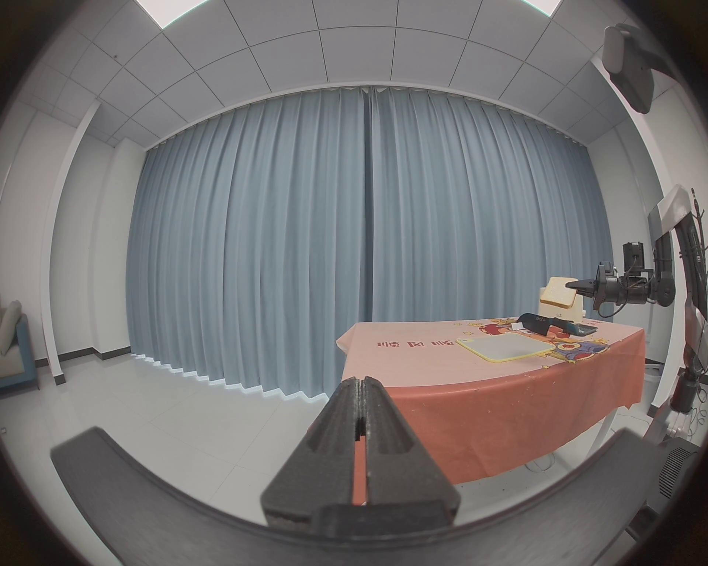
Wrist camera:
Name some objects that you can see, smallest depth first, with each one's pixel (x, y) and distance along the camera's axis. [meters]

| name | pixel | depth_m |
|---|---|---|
| blue curtain | [476, 205] | 1.304 |
| blue curtain | [246, 265] | 1.405 |

